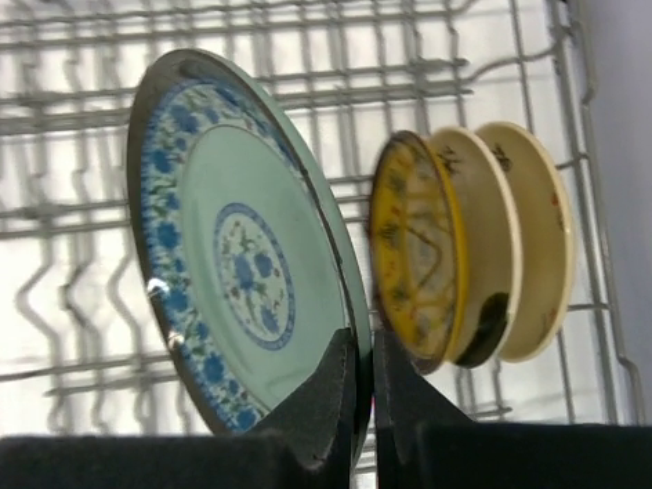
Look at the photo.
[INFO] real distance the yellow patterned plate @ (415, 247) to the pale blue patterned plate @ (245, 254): 18.7 centimeters.
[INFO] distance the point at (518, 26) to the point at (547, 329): 26.2 centimeters.
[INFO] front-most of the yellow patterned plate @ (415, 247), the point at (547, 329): The point at (547, 329).
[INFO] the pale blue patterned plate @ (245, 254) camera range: 20.0 centimeters.
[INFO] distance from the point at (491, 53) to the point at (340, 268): 36.0 centimeters.
